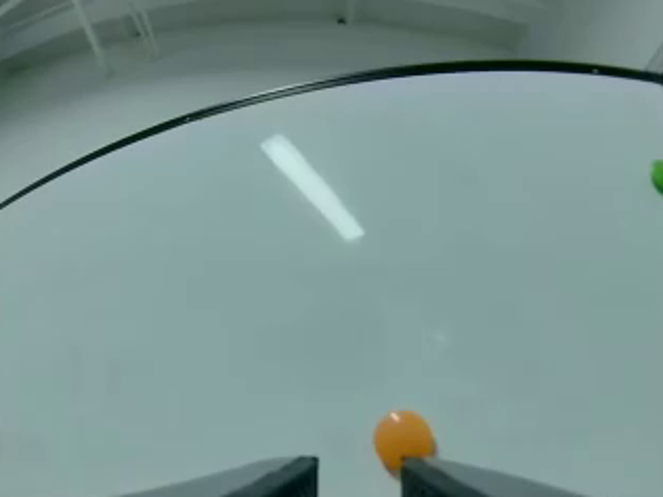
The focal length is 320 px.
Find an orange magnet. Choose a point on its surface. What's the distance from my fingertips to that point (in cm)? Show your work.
Where the fingertips would meet: pixel (337, 441), depth ~ 10.7 cm
Orange magnet: pixel (403, 441), depth ~ 15.8 cm
Ahead = object depth - fingertip depth = 15.8 - 10.7 = 5.1 cm
Right of the fingertips ~ 3.2 cm
Down from the fingertips ~ 2.6 cm
Distance = sqrt(ahead**2 + right**2 + down**2) = sqrt(5.1**2 + 3.2**2 + 2.6**2) = 6.6 cm
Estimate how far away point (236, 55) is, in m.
1.384
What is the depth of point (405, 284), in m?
0.195
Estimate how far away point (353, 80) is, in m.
0.293
